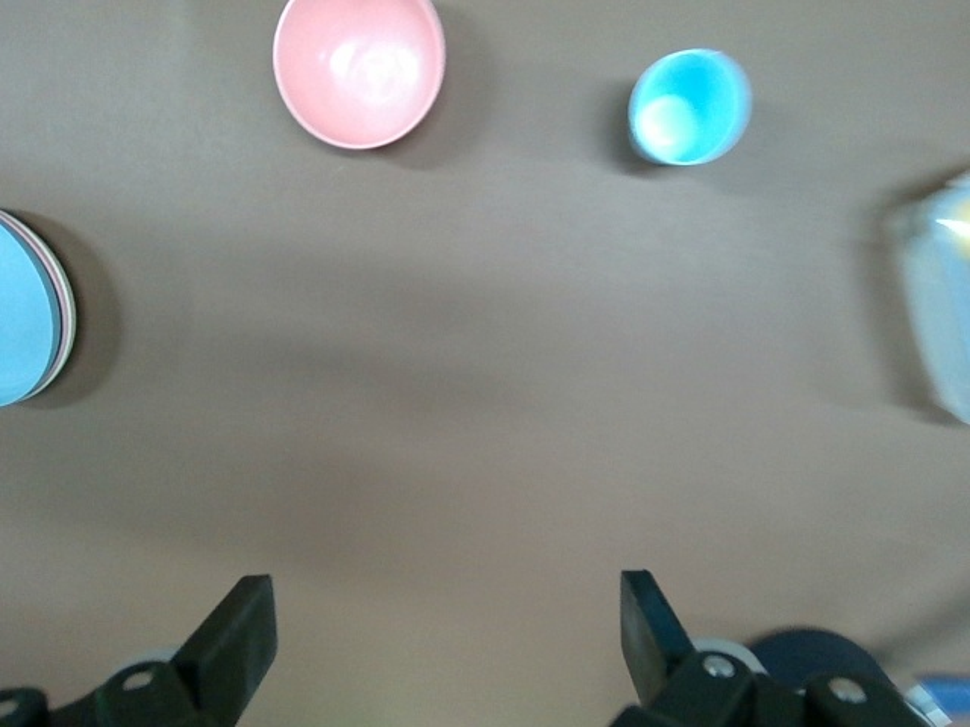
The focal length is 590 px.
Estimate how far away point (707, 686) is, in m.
0.10
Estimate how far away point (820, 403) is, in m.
0.52
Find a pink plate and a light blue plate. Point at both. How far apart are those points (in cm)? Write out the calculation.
Pink plate: at (358, 64), depth ≈ 50.1 cm
Light blue plate: at (28, 299), depth ≈ 53.9 cm
Difference across the image ≈ 37.2 cm
Depth difference = 53.9 - 50.1 = 3.8 cm
Distance = √(difference across the image² + depth difference²) = √(37.2² + 3.8²) = 37.4 cm
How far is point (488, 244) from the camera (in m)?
0.53
